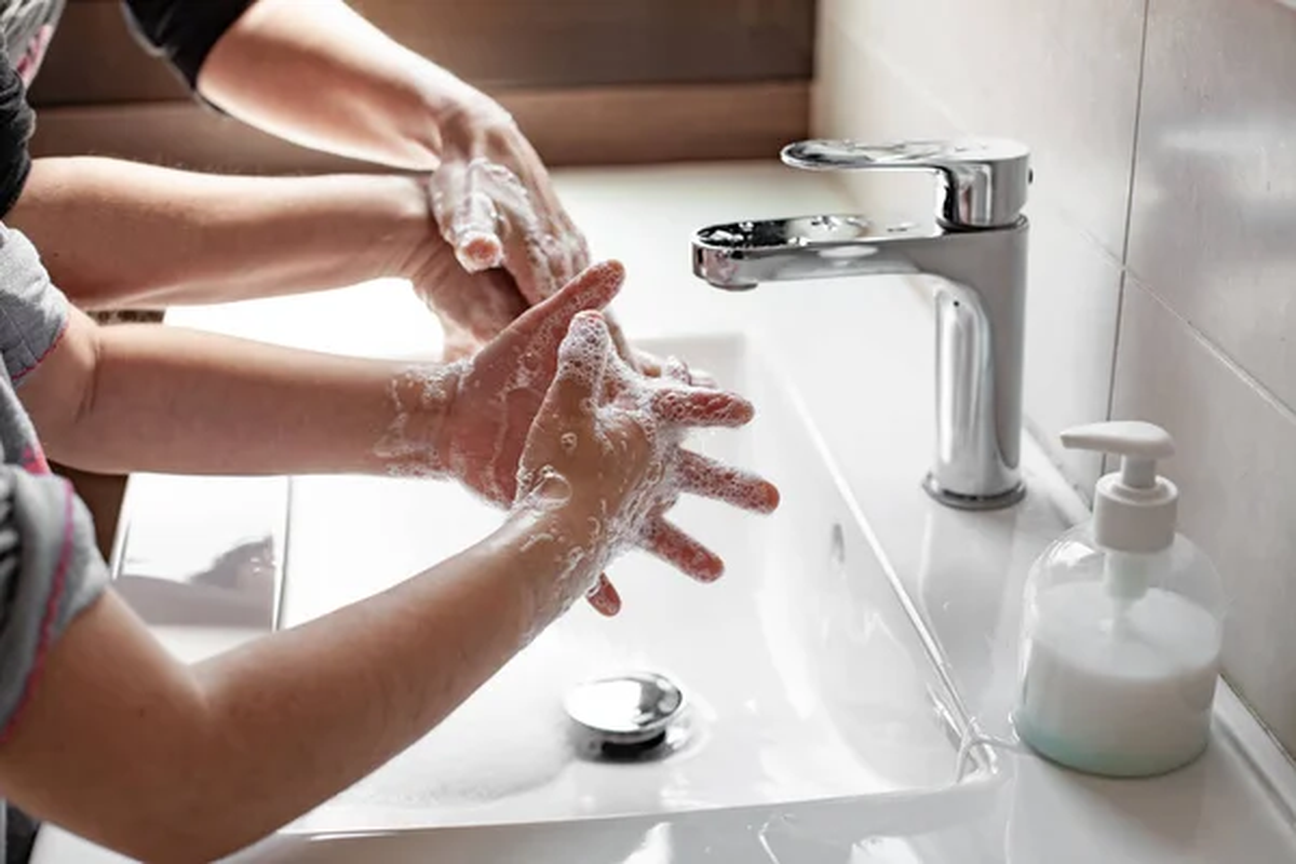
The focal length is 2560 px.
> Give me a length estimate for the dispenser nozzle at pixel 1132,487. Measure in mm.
~54 millimetres
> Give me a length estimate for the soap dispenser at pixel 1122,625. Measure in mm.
~147 millimetres
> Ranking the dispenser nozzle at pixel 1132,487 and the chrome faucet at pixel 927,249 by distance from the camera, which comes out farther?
the chrome faucet
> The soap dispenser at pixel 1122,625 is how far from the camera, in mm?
~1060 millimetres
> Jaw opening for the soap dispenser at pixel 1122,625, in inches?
~3.2 inches
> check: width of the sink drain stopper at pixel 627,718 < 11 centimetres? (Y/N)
Y
